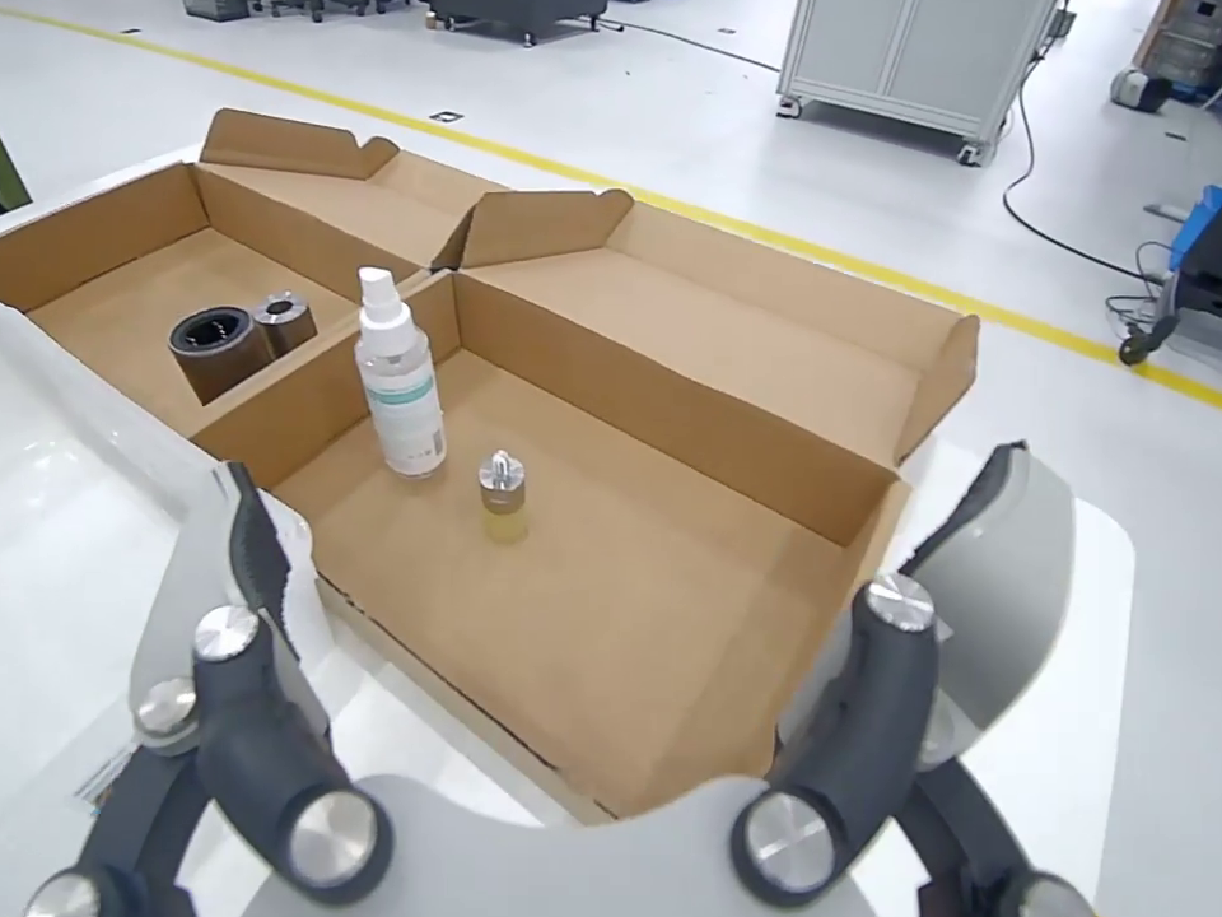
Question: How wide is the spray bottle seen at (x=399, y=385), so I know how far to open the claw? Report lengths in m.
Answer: ~0.039 metres

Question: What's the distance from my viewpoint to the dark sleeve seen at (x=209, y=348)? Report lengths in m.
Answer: ~0.365 metres

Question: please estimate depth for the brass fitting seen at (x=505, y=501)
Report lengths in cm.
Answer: ~34.3 centimetres

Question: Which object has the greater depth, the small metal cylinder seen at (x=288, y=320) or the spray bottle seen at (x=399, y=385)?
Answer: the small metal cylinder

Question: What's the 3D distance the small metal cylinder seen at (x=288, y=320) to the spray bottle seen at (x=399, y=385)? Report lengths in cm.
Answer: ~13.8 centimetres

